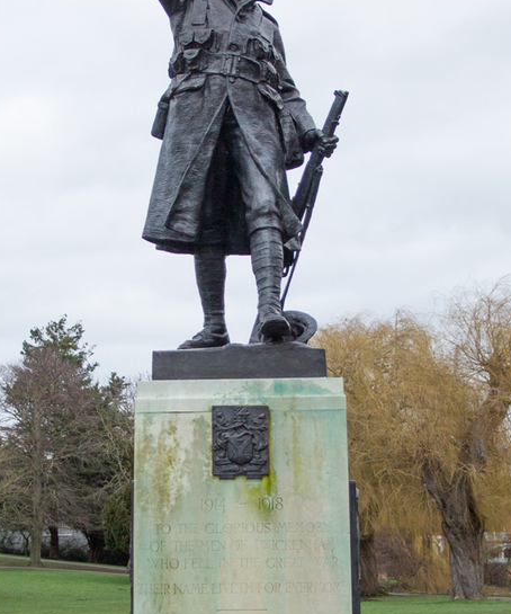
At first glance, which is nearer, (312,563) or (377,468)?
(312,563)

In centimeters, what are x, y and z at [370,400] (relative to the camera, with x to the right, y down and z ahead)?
(370, 301, 3665)

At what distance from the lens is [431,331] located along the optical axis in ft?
124

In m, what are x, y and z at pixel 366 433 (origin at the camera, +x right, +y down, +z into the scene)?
(3.52, 4.01, 36.20)

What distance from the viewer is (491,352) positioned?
36.3m

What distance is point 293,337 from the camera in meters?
6.13

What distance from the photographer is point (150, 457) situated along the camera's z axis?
5522mm

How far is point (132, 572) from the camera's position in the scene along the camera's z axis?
17.6ft

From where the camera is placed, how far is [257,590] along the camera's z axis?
5.36 m

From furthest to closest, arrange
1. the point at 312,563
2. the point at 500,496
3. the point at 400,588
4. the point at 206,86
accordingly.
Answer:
1. the point at 400,588
2. the point at 500,496
3. the point at 206,86
4. the point at 312,563

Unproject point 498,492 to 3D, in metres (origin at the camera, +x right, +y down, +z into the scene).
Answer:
(7.00, 5.36, 32.81)

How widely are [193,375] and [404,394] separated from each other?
31125mm

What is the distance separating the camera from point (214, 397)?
18.4ft

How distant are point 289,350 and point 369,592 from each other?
4259 centimetres

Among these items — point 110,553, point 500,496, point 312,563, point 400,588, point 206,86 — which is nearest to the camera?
point 312,563

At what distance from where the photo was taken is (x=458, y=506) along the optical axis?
3812 cm

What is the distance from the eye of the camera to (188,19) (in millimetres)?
6622

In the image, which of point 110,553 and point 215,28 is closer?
point 215,28

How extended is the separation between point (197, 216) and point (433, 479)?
106ft

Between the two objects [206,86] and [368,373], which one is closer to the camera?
[206,86]

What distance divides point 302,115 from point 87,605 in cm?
3431

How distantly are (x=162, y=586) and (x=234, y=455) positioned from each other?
72 cm

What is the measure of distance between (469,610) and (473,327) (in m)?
8.89
